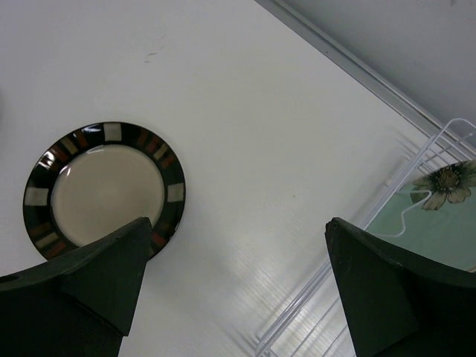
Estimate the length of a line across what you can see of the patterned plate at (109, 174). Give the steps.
Actual span ~ 22.2 cm
Edges: (24, 191), (184, 189)
Span in pixels = sqrt((184 - 24)**2 + (191 - 189)**2) = 160 px
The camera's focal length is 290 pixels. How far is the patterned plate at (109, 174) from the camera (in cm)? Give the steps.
Depth = focal length * actual span / span in pixels = 290 * 22.2 / 160 = 40.2 cm
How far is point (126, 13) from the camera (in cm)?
51.8
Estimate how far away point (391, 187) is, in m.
0.459
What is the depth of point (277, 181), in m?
0.454
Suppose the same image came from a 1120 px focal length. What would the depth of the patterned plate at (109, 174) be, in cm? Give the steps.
Depth = focal length * actual span / span in pixels = 1120 * 22.2 / 160 = 155.4 cm
